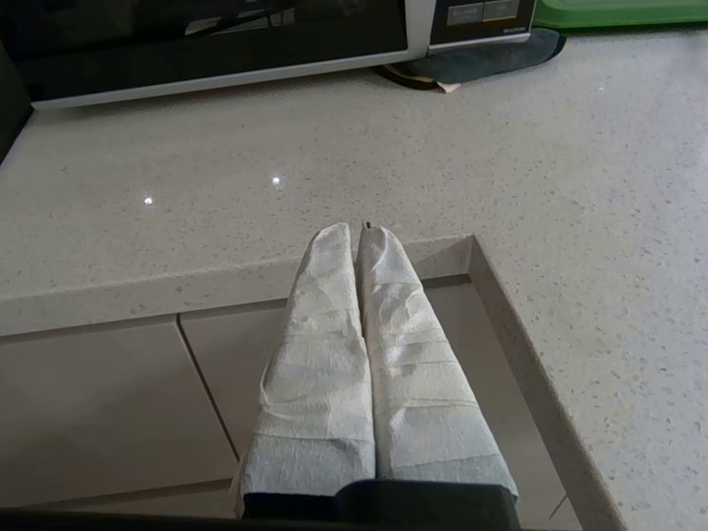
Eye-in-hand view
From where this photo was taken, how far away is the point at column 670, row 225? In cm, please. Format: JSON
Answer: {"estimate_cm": 34}
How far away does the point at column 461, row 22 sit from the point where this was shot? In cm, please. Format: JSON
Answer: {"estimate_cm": 47}
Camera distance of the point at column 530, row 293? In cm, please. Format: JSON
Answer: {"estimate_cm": 31}
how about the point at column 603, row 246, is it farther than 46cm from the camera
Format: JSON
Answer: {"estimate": false}
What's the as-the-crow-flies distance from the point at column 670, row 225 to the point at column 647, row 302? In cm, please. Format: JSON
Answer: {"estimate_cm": 7}
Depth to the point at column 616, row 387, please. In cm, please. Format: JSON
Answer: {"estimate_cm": 26}
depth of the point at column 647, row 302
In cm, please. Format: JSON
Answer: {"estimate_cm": 30}
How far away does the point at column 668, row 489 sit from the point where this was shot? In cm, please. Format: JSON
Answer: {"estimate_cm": 23}
